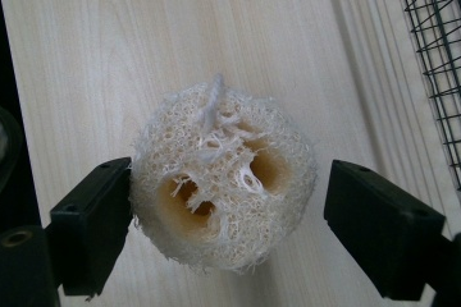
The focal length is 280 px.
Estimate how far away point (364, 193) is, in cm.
7.8
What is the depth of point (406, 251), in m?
0.065
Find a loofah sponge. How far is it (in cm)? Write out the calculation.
Pixel: (222, 178)
Endpoints: (182, 263), (254, 99)
Apparent size = √((254 - 182)² + (263 - 99)²) = 179 px
Actual size ≈ 5.9 cm
Depth = focal length · actual size / apparent size = 280 · 5.9 / 179 = 9.2 cm
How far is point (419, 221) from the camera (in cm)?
6.2
